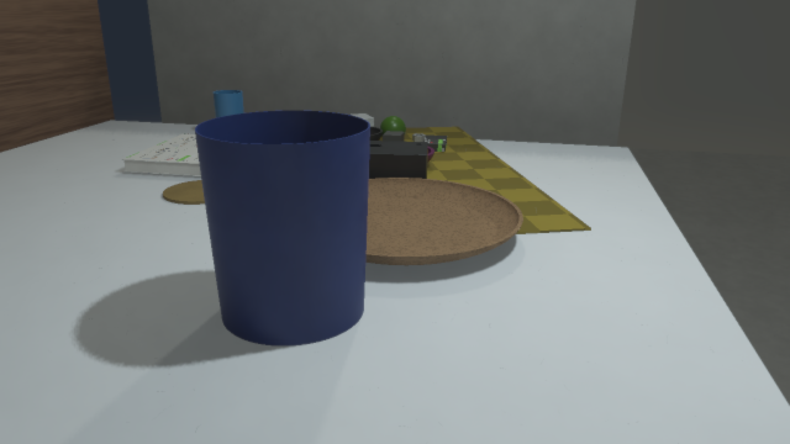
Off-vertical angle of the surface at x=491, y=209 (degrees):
57
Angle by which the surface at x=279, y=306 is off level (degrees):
88
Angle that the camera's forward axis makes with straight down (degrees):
70
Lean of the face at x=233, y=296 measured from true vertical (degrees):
3
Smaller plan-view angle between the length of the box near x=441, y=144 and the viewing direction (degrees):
7
